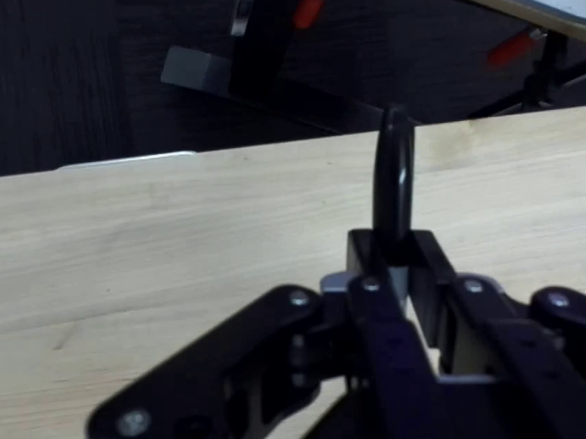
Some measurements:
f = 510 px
> The spot at pixel (158, 73) is how far from the camera in centimeters? Number only.
108.6
> Give me the range from the camera to the spot at pixel (196, 251). Give it in centimeters. Number only.
24.0
> Give the depth of the spot at pixel (584, 203) relative to the camera. Give it in centimeters. Number only.
27.9
> how far is the spot at pixel (584, 203) from the spot at pixel (406, 130) in real life
Give it in centimeters. Number only.
17.5
> what depth is the spot at pixel (406, 130) at
Give it in centimeters. Number only.
15.8
> From where this photo was taken, how far away is the spot at pixel (305, 279) in centimeters? Number only.
24.9
